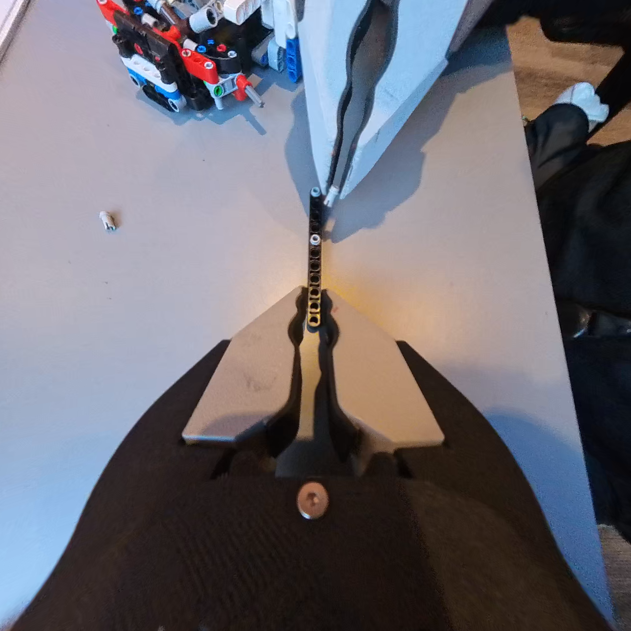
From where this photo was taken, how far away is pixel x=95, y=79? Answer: Around 0.178 m
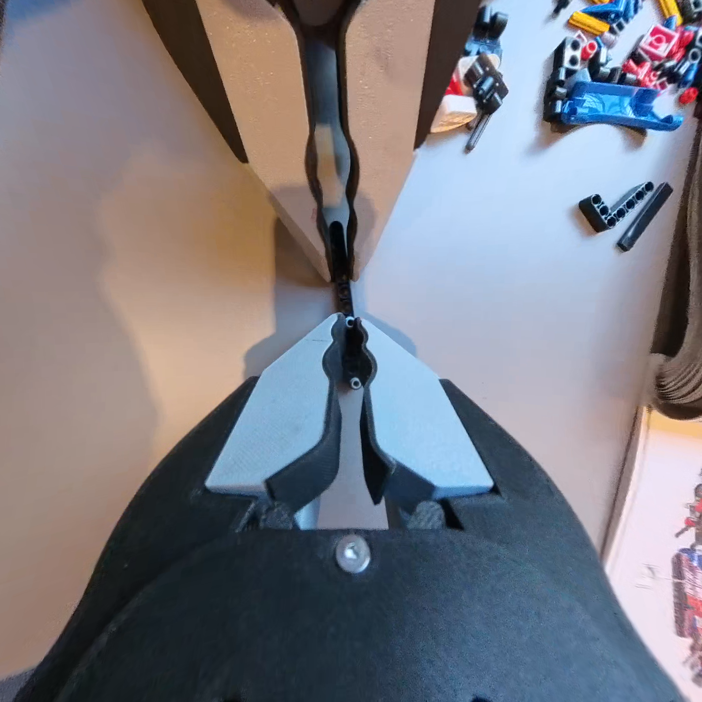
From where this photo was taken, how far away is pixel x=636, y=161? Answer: Around 0.180 m
